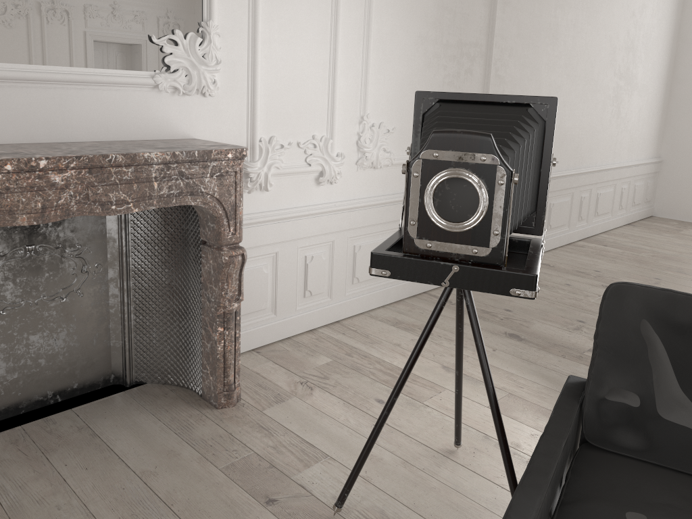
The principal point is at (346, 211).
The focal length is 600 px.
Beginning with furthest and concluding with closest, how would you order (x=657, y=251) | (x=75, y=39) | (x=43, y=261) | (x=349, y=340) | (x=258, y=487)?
(x=657, y=251) > (x=349, y=340) > (x=43, y=261) > (x=75, y=39) > (x=258, y=487)

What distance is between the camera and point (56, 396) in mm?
2836

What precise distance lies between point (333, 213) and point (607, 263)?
3.29 m

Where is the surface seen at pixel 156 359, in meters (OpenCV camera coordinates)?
(-0.96, 0.75, 3.02)

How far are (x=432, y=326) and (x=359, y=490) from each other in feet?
2.52

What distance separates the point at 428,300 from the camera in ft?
14.7

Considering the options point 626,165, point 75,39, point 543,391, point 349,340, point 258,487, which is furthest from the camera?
point 626,165

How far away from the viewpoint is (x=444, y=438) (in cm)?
269

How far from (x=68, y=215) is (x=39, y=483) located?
103 centimetres

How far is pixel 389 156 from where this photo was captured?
13.3 feet

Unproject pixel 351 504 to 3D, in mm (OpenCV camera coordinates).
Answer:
(19, 1092, 2229)

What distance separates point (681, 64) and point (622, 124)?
173 cm

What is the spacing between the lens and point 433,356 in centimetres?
352

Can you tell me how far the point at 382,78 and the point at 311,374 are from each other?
6.32ft

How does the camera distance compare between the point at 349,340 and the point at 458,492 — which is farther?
the point at 349,340

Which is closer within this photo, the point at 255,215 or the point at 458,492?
the point at 458,492

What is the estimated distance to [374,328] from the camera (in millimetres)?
3893

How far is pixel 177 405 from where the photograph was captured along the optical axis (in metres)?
2.86

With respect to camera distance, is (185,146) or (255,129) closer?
(185,146)

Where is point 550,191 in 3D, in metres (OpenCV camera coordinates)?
(2.02, -0.20, 5.90)

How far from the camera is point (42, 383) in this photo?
2.78 m

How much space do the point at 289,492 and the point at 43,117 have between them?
1.81 m

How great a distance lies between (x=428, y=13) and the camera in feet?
13.6
